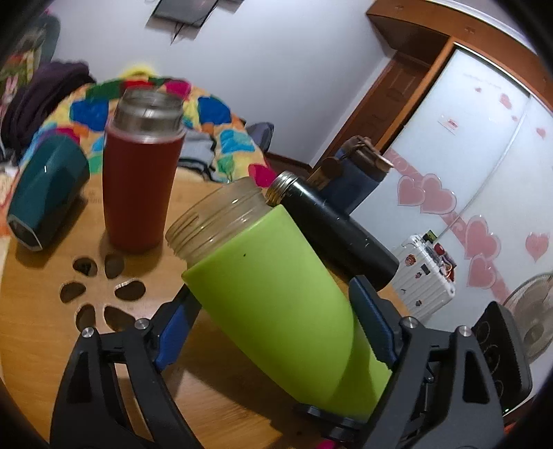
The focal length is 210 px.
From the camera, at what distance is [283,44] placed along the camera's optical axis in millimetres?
1354

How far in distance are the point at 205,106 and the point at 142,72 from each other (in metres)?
1.023

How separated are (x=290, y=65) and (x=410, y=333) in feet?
6.909

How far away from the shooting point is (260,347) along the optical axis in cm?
8.7

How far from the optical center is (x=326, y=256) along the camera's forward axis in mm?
299

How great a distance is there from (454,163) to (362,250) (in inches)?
51.54

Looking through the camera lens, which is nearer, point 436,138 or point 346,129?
point 436,138

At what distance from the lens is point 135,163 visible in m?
0.105

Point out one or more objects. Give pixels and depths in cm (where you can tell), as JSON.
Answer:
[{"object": "teal cup", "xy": [45, 193]}, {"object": "wooden table", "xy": [41, 332]}, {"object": "green cup", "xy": [277, 304], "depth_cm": 8.3}, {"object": "red flask", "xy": [138, 180], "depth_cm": 11.5}]

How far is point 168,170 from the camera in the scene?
129mm

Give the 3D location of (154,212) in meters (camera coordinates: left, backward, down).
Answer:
(0.094, -0.144, -0.009)

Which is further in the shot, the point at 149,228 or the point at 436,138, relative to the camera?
the point at 436,138

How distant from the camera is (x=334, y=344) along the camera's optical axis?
3.44 inches

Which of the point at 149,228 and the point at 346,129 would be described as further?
the point at 346,129

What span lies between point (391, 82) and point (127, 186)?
8.901ft

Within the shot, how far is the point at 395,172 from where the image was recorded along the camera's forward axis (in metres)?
1.303

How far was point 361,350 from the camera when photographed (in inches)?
3.59

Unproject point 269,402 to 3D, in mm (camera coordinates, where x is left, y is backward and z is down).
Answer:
(5, -119, 137)
